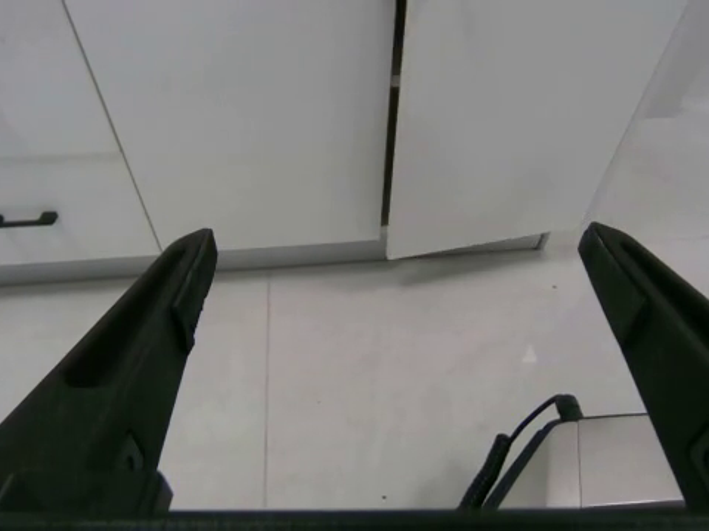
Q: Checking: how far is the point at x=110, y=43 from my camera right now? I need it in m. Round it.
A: I'd say 0.58 meters.
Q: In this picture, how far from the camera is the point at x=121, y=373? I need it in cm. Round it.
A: Around 8 centimeters.
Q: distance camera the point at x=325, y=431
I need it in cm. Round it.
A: I'd say 73 centimeters.
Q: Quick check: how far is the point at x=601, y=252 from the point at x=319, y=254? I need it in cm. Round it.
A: About 82 centimeters.
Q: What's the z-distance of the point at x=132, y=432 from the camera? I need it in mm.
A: 82 millimeters, roughly.
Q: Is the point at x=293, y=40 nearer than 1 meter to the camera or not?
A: Yep.
